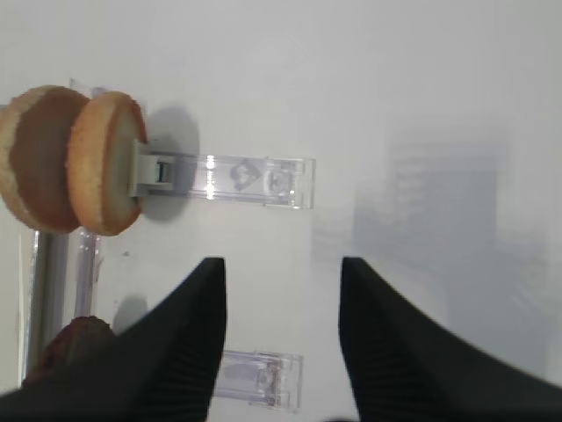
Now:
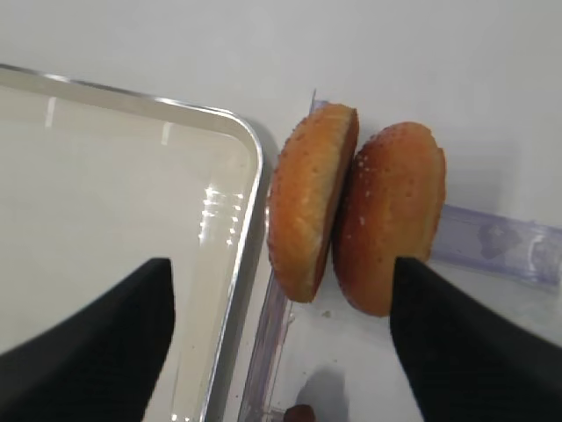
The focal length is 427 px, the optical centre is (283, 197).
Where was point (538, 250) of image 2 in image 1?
[274, 179]
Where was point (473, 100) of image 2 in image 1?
[213, 71]
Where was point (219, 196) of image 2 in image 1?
hidden
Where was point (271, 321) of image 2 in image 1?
[85, 265]
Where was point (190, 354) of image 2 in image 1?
[27, 301]
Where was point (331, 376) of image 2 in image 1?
[135, 301]
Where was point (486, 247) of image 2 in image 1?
[237, 182]
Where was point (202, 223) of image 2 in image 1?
hidden
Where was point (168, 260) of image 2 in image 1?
on the gripper
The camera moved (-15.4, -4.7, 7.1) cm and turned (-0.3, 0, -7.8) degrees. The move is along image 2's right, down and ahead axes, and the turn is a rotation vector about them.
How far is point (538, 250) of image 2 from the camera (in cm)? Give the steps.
In image 1: (274, 179)
Lens distortion: small
With the camera's turn undone = (274, 179) rotated by (0.3, 0, 7.8) degrees = (277, 176)
Disparity in x = 277 - 538 = -261 px
Pixels from centre = 277 - 283 = -6 px
Depth = (focal length * move right - pixels from centre * move ahead) / disparity = (427 * (-15.4) - (-6) * 7.1) / (-261) = (-6575.8 - (-42.6)) / (-261) = -6533.2 / (-261) = 25.0 cm
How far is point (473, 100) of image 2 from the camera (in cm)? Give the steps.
In image 1: (213, 71)
Lens distortion: small
With the camera's turn undone = (213, 71) rotated by (0.3, 0, 7.8) degrees = (231, 60)
Disparity in x = 231 - 473 = -242 px
Pixels from centre = 231 - 283 = -52 px
Depth = (focal length * move right - pixels from centre * move ahead) / disparity = (427 * (-15.4) - (-52) * 7.1) / (-242) = (-6575.8 - (-369.2)) / (-242) = -6206.6 / (-242) = 25.6 cm
